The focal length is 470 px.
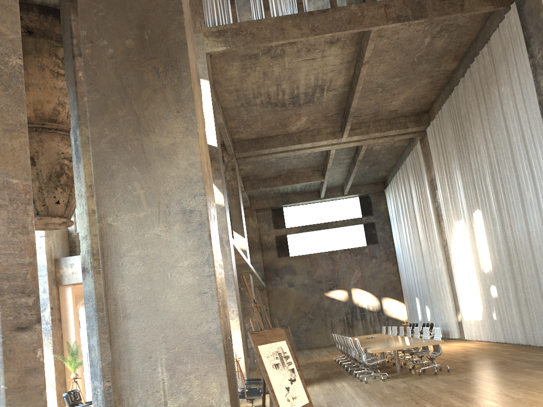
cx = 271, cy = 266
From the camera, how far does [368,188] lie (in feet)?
92.6

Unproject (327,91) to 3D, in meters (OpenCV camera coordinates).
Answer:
(1.95, -6.09, 16.26)

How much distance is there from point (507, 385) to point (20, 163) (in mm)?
8076

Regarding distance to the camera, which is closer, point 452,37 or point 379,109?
point 452,37

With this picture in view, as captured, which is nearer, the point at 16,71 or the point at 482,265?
the point at 16,71

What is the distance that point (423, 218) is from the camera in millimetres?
21180

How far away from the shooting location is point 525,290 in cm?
1304

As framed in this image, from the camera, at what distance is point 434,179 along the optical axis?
1959cm

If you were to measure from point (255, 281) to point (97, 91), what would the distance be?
18.1m

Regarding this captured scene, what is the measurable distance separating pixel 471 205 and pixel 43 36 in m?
13.7

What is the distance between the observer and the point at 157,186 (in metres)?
4.56

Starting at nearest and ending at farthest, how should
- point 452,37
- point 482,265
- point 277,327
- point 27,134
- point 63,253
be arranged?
point 27,134 < point 277,327 < point 63,253 < point 452,37 < point 482,265

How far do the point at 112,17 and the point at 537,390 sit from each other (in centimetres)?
784

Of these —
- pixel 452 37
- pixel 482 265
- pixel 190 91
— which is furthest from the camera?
pixel 482 265

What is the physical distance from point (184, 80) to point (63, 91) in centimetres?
316

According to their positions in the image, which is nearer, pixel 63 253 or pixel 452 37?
pixel 63 253

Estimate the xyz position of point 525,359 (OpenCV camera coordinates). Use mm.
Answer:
(6035, 2203, 11085)

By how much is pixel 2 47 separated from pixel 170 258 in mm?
2345

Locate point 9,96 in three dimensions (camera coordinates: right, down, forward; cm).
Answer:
(-228, -148, 406)

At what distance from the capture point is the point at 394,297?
1090 inches

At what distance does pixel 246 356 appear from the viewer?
11557 millimetres

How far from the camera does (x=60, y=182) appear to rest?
7.17 meters

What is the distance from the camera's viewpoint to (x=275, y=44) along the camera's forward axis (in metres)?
13.1
